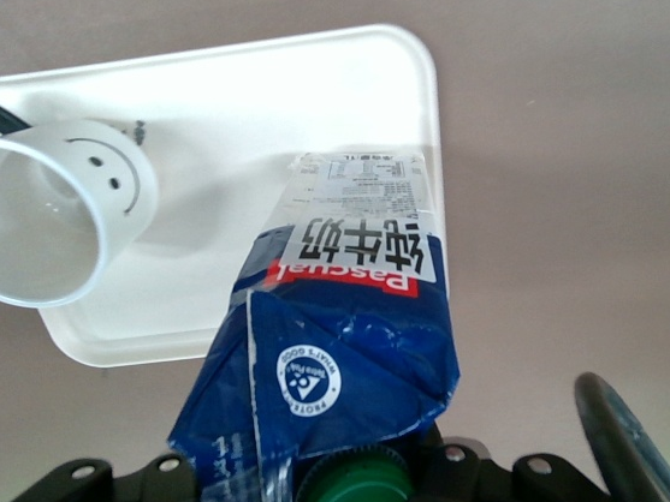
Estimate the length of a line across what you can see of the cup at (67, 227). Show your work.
Actual size ≈ 10.5 cm
Endpoints: (67, 121), (67, 302)
Size in the image = 302 − 121 = 181 px
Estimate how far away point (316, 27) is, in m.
0.285
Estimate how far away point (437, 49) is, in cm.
29.2
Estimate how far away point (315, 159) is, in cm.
28.8
